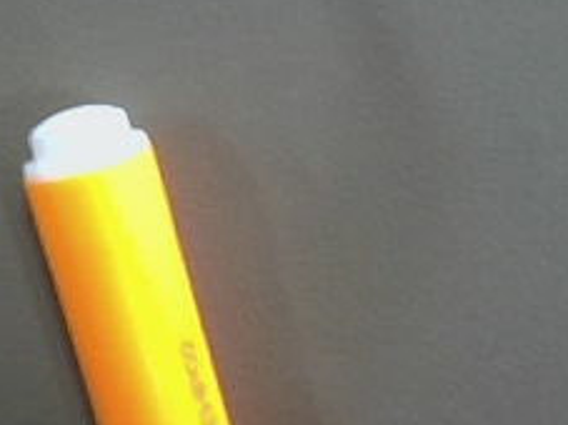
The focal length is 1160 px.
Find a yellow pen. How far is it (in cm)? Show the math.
Position in the image: (93, 186)
Edges: (98, 422), (218, 386)
Size in the image = √((218 − 98)² + (422 − 386)²) = 125 px
True size ≈ 1.5 cm
Depth = focal length × true size ÷ size in the image = 1160 × 1.5 ÷ 125 = 13.9 cm
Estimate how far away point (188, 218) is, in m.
0.148
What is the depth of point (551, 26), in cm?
14.6
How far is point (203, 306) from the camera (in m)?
0.149
